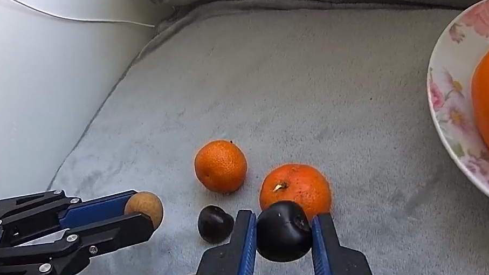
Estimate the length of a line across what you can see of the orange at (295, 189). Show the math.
Physical size: about 3.9 cm
Opposite edges: (263, 182), (331, 197)
Size in the image = sqrt((331 - 263)^2 + (197 - 182)^2) = 70 px
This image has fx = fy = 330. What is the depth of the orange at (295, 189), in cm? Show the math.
Depth = focal length * physical size / size in the image = 330 * 3.9 / 70 = 18.4 cm
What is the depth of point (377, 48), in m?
0.253
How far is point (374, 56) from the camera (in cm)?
24.9
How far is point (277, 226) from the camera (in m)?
0.114
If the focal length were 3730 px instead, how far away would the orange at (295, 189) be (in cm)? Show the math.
Depth = focal length * physical size / size in the image = 3730 * 3.9 / 70 = 207.8 cm
